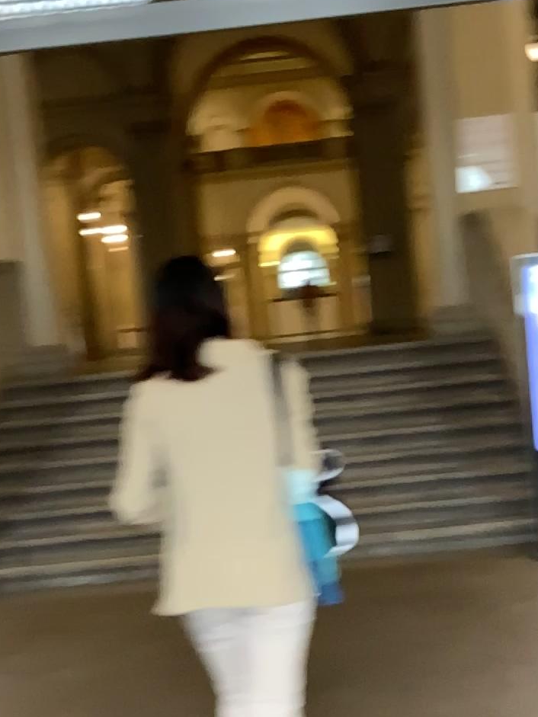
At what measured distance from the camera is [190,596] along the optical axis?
3.08m

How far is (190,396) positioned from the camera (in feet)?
10.3

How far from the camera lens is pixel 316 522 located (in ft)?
10.3

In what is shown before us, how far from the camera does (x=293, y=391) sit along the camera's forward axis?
10.4 feet

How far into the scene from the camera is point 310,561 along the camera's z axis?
10.2 ft

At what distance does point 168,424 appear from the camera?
10.3 feet
